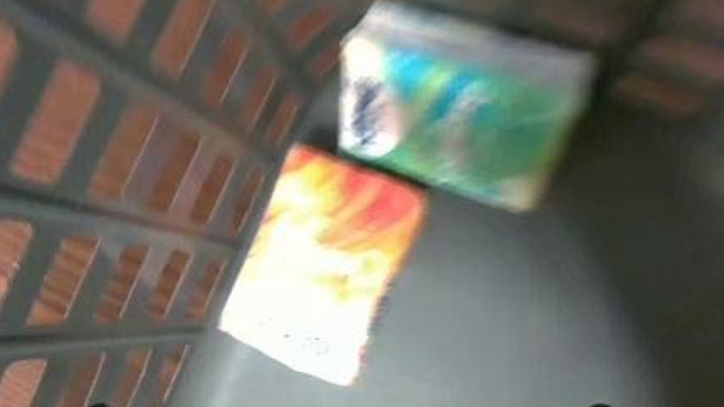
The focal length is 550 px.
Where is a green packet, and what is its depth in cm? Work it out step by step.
Position in the image: (461, 93)
Edges: (341, 73), (565, 137)
Size in pixels = sqrt((565 - 341)^2 + (137 - 73)^2) = 233 px
True size: about 7.4 cm
Depth = focal length * true size / size in pixels = 550 * 7.4 / 233 = 17.5 cm
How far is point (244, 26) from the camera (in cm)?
15.6
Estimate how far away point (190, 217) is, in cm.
17.6
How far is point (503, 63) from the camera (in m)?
0.163
